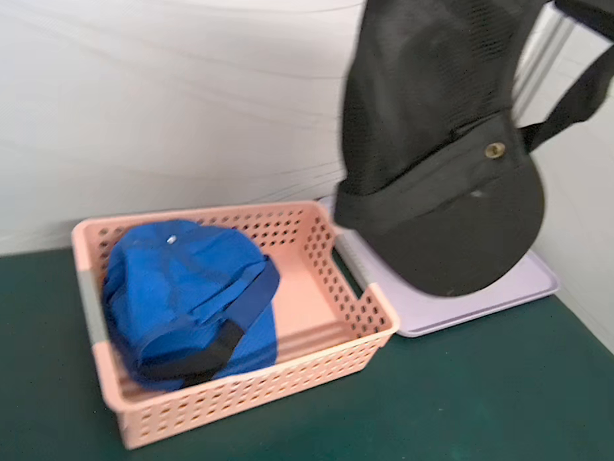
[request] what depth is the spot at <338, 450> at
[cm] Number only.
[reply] 43.3
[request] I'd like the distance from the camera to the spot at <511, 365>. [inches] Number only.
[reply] 22.8
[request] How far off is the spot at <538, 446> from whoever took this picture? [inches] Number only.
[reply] 19.6
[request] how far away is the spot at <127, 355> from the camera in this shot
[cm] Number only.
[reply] 40.8
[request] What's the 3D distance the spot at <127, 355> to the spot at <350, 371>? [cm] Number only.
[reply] 23.3
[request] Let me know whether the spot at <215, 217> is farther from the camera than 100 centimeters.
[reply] no
